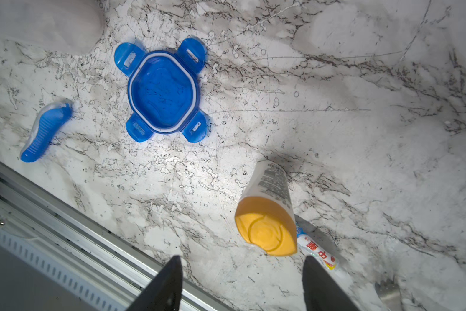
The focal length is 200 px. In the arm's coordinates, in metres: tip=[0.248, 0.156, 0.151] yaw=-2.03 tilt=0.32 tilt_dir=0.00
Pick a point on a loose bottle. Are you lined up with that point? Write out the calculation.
Loose bottle: at (266, 218)
Going straight down, the gripper lands at: (250, 240)
Gap right in the image ≈ 0.008 m
Gap up in the image ≈ 0.013 m
Image right, in the arm's axes = (cos(yaw), sin(yaw)) = (cos(-2.03), sin(-2.03)) = (-0.443, -0.896)
Image up, in the arm's axes = (-sin(yaw), cos(yaw)) = (0.896, -0.443)
Move = gap right × image right + gap up × image up = 0.008 × (-0.443, -0.896) + 0.013 × (0.896, -0.443) = (0.008, -0.013) m
New position = tip + move = (0.248, 0.156) + (0.008, -0.013) = (0.256, 0.143) m
Distance to move = √(0.008² + (-0.013)²) = 0.015 m
Lined up (within 0.02 m)? 0.015 < 0.02, so yes
